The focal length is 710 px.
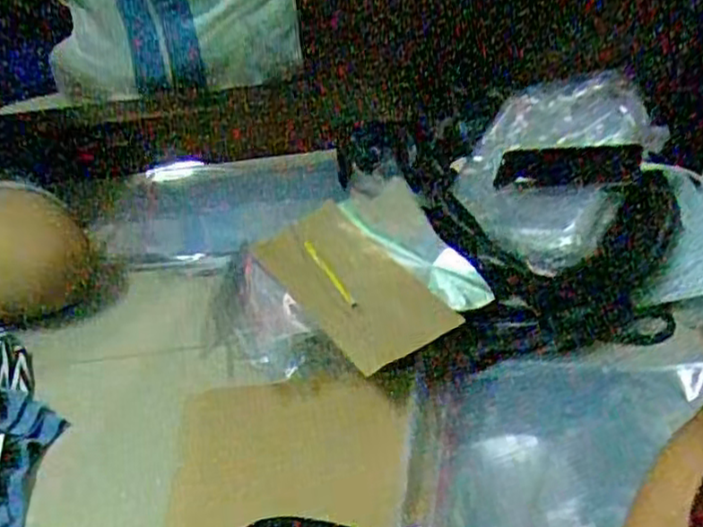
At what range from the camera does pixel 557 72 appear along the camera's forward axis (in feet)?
2.874

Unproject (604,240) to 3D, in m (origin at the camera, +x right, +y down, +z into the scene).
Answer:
(0.282, -0.025, 0.790)

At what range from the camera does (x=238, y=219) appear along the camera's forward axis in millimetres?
1066

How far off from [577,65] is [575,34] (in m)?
0.042

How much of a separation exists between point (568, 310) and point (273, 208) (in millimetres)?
487

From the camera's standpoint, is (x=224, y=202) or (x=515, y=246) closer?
(x=515, y=246)

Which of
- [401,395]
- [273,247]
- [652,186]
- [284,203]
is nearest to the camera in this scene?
[401,395]

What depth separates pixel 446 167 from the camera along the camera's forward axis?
0.938 metres

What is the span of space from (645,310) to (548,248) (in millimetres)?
149

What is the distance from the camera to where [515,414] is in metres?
0.768

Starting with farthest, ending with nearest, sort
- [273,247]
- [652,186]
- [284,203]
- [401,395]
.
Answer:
[284,203] → [273,247] → [652,186] → [401,395]

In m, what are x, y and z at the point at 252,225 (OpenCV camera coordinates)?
(-0.153, -0.059, 1.097)

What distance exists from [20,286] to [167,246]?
0.226 m

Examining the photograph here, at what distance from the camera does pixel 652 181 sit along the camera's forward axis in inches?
32.86

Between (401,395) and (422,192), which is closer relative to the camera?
(401,395)

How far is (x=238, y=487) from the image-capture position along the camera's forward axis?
2.891 feet

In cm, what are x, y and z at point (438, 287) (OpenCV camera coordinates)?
(9.7, 2.7, 79.8)

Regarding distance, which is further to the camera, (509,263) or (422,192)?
(422,192)

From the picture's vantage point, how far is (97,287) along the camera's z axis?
1041 millimetres

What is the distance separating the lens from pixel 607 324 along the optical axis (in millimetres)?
794

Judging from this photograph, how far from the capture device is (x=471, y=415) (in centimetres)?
75.6

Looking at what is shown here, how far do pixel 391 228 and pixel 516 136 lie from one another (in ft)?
0.627

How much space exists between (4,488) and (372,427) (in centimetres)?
42.1
